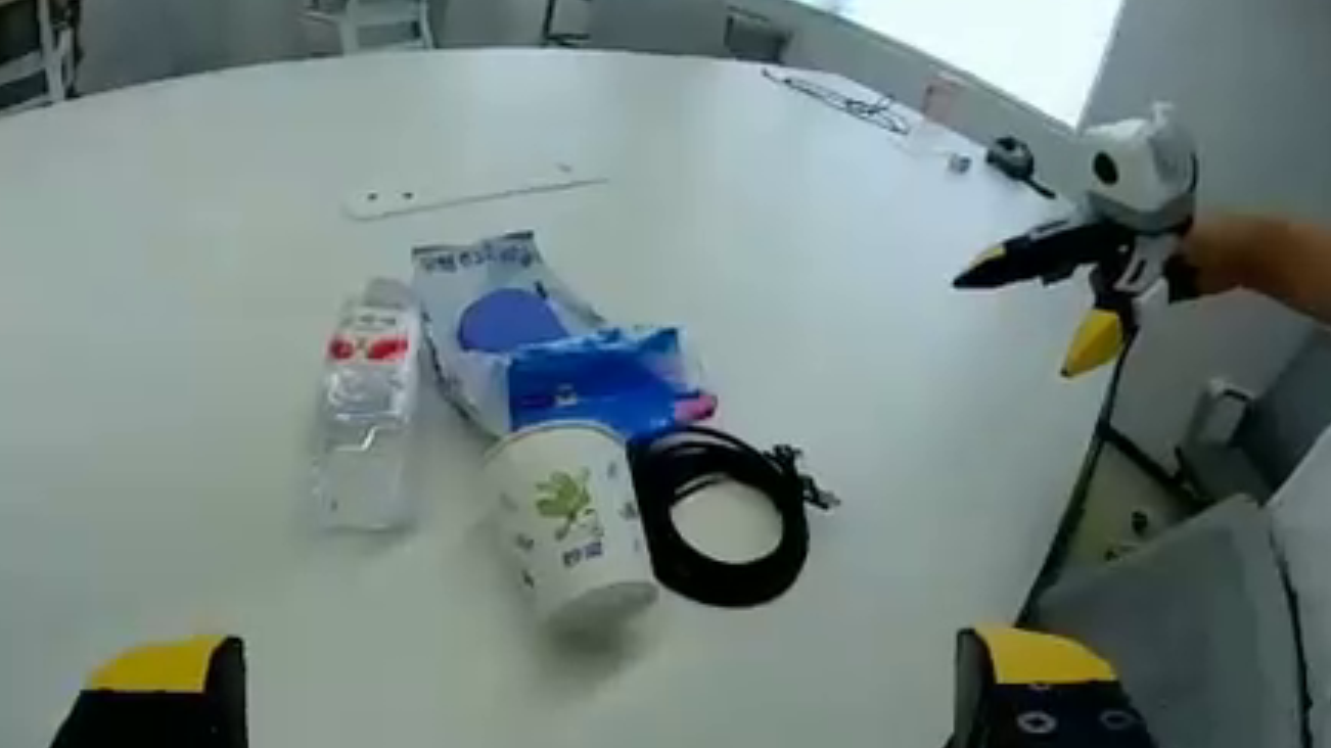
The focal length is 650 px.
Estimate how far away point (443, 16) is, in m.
3.041
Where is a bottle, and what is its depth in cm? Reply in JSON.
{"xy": [369, 403], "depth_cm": 29.3}
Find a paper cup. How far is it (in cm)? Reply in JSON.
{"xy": [565, 504], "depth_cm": 26.7}
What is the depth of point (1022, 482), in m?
0.429
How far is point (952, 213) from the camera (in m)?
0.969
